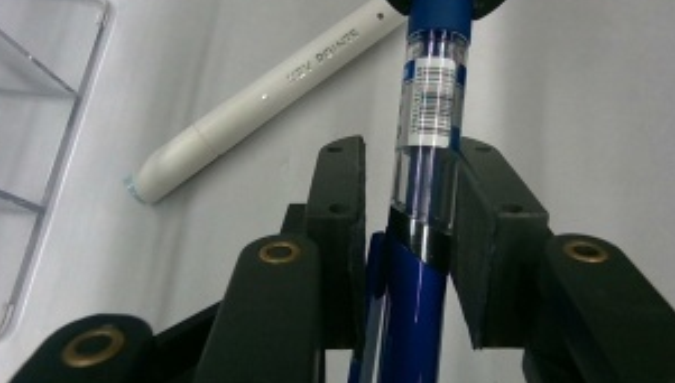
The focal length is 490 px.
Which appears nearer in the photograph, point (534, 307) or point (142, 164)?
point (534, 307)

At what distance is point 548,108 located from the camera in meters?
0.159

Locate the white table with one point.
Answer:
[588,122]

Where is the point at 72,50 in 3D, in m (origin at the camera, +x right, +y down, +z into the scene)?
(-0.096, -0.052, 0.185)

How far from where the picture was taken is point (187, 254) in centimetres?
15.7

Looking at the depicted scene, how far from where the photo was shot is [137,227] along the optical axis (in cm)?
16.1

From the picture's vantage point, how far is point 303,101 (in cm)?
16.9

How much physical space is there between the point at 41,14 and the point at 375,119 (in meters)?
0.134

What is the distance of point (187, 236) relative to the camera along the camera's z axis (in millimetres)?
159

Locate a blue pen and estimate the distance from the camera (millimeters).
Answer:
[431, 108], 77 millimeters

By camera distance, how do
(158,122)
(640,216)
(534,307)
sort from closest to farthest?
(534,307), (640,216), (158,122)

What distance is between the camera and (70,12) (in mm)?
190

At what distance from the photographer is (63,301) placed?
15.7 centimetres

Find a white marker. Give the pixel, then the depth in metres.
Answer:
(270, 97), 0.159 metres

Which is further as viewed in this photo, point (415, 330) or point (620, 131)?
point (620, 131)

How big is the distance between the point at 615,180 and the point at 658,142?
0.80 inches

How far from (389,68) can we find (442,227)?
0.350ft

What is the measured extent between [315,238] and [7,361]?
0.134 meters

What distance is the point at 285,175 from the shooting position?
0.161m

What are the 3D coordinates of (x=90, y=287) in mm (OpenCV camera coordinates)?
(-77, 30, 157)
